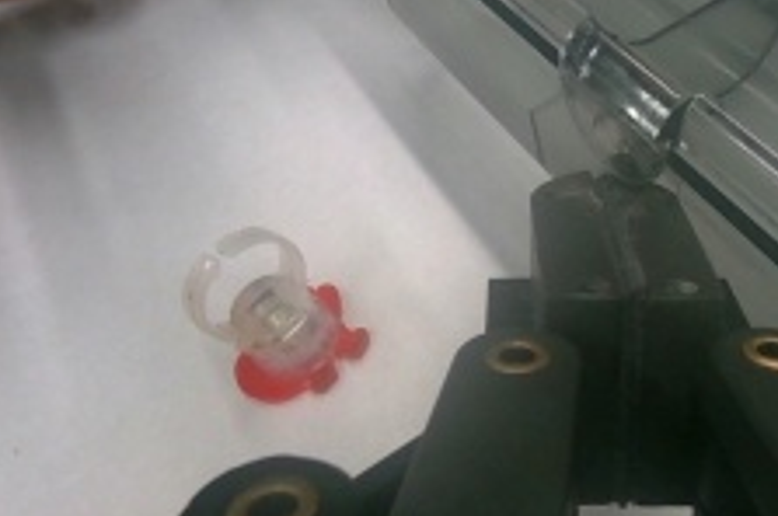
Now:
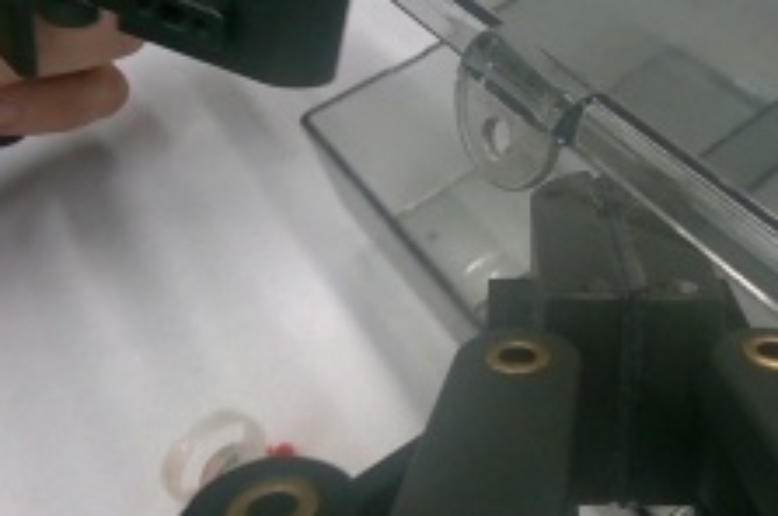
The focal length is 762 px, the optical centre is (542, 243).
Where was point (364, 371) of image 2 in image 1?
[419, 206]
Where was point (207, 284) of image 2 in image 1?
[238, 115]
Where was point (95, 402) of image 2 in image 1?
[114, 240]
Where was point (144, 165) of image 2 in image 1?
out of view
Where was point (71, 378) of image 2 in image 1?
[87, 214]
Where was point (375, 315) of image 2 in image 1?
[430, 147]
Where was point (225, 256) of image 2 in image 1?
[257, 86]
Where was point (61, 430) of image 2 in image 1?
[76, 269]
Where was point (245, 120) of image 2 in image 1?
out of view
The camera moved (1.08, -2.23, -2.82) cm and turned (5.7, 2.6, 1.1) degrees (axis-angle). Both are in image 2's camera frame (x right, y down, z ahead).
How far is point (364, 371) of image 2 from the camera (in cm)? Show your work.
Same point in image 1: (419, 206)
Lens distortion: small
Without the rotation = (419, 206) rotated by (-5.7, -2.6, -1.1) degrees = (383, 285)
Disparity in y = 285 - 371 = -86 px
Pixels from centre = 285 - 243 = 42 px
Depth = (focal length × move down - pixels from centre × move ahead) / disparity = (762 × (-2.23) - 42 × (-2.82)) / (-86) = (-1699.26 - (-118.44)) / (-86) = -1580.82 / (-86) = 18.4 cm
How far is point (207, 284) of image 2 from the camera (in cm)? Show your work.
Same point in image 1: (238, 115)
Lens distortion: small
Without the rotation = (238, 115) rotated by (-5.7, -2.6, -1.1) degrees = (199, 196)
Disparity in y = 196 - 284 = -88 px
Pixels from centre = 196 - 243 = -47 px
Depth = (focal length × move down - pixels from centre × move ahead) / disparity = (762 × (-2.23) - (-47) × (-2.82)) / (-88) = (-1699.26 - 132.54) / (-88) = -1831.8 / (-88) = 20.8 cm
